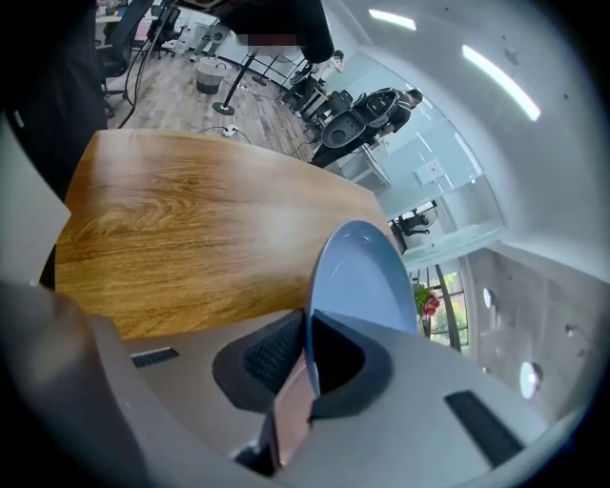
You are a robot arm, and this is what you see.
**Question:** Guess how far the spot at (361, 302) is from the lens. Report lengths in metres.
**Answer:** 0.166 m

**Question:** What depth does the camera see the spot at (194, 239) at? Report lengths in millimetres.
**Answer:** 133 mm

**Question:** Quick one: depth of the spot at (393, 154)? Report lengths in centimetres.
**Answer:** 214.9 cm

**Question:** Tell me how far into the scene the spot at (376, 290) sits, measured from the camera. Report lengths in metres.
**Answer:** 0.188 m

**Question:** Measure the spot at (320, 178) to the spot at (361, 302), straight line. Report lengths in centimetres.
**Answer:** 32.6 cm

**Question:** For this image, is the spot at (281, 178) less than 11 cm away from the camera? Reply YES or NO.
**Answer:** NO

